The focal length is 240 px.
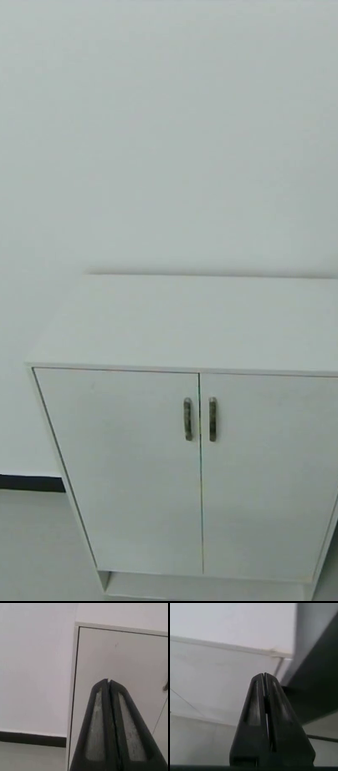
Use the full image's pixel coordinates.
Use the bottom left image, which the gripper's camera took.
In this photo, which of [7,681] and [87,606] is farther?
[7,681]

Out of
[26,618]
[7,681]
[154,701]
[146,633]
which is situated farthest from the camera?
[7,681]

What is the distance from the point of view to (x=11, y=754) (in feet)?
3.837

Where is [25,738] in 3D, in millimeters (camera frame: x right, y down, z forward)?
(-297, 264, 1201)

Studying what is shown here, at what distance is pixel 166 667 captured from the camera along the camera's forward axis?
0.581 m

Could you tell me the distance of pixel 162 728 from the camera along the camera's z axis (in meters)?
0.715

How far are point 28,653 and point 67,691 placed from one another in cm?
22.9

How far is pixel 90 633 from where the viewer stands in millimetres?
526

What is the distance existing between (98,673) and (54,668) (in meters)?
0.393

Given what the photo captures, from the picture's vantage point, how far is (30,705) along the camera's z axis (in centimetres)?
107.5

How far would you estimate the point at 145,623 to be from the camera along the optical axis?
1.780ft

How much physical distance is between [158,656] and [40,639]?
0.471 meters

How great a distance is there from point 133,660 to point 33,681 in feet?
1.767

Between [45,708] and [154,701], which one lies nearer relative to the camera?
[154,701]

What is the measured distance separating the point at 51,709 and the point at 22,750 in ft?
0.959

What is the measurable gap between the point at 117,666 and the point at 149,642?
93 mm

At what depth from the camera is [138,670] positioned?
0.586m

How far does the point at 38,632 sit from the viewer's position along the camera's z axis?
861 millimetres

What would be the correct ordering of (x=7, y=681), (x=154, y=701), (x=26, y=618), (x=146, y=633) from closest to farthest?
(x=146, y=633) < (x=154, y=701) < (x=26, y=618) < (x=7, y=681)

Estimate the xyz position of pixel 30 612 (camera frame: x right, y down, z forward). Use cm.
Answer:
(-18.0, -25.2, 81.8)

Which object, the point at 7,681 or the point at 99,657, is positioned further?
the point at 7,681

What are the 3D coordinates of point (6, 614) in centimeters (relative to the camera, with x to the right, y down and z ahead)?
(-26.7, -24.8, 82.8)

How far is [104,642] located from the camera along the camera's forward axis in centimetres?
53.9
